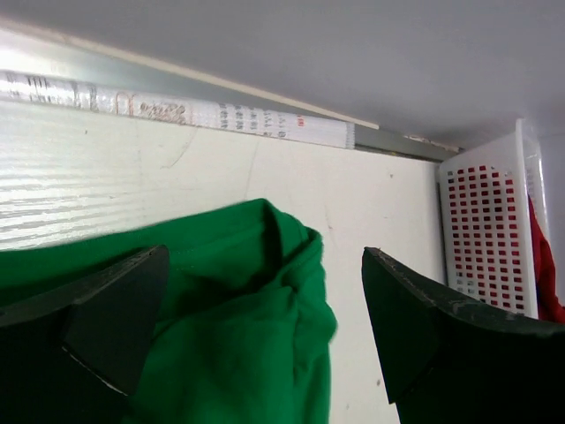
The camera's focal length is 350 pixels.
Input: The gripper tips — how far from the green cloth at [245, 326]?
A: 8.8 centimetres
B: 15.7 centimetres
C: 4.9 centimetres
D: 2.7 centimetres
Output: C
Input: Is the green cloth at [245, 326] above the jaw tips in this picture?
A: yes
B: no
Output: B
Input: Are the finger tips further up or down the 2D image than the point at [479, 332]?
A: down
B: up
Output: B
